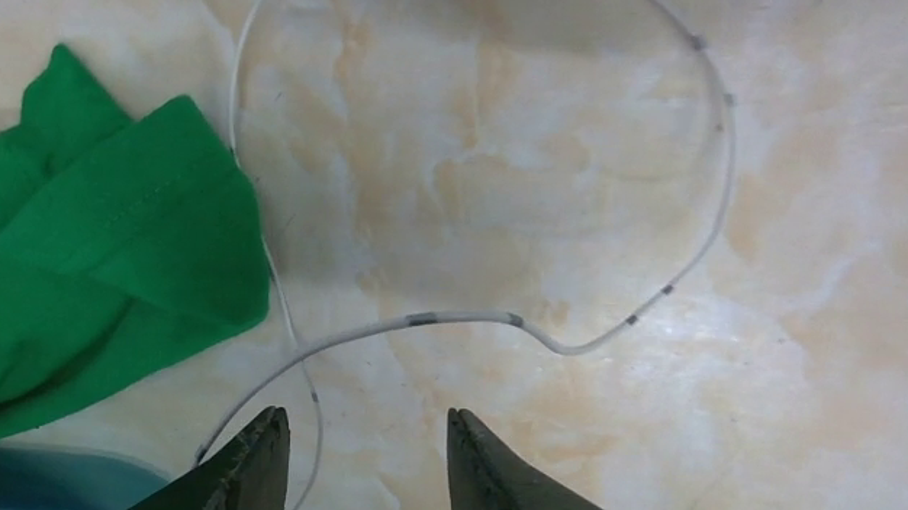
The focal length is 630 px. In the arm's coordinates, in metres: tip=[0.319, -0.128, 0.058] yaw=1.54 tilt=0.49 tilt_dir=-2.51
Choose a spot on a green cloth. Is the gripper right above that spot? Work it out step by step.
Green cloth: at (99, 276)
Spot straight below the gripper: (413, 346)
Gap right in the picture: about -0.070 m
Gap up in the picture: about 0.029 m
Picture right, in the arm's axes = (cos(yaw), sin(yaw)) = (cos(1.54), sin(1.54)) = (0.031, 1.000)
Picture up, in the arm's axes = (-sin(yaw), cos(yaw)) = (-1.000, 0.031)
Move = gap right * picture right + gap up * picture up = -0.070 * (0.031, 1.000) + 0.029 * (-1.000, 0.031) = (-0.031, -0.069) m
Target = tip + move = (0.319, -0.128) + (-0.031, -0.069) = (0.288, -0.197) m
Length of the move = sqrt((-0.031)^2 + (-0.069)^2) = 0.076 m
Lined up (within 0.02 m)? 0.076 >= 0.02, so no
